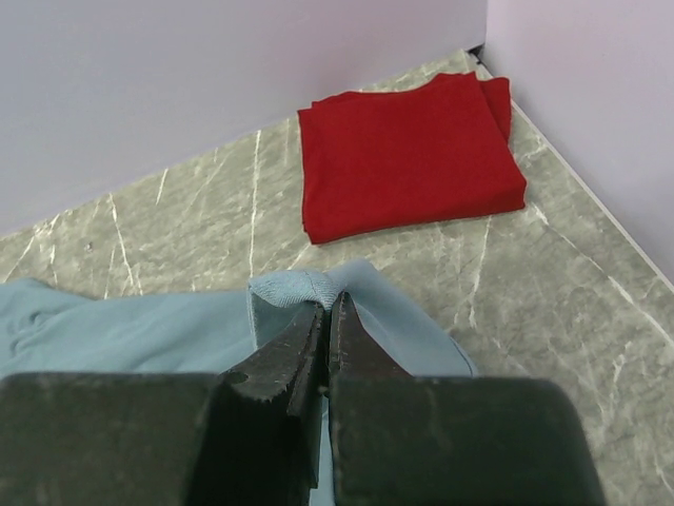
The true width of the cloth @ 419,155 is 24.2 cm.
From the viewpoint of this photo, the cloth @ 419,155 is 49.5 cm away.
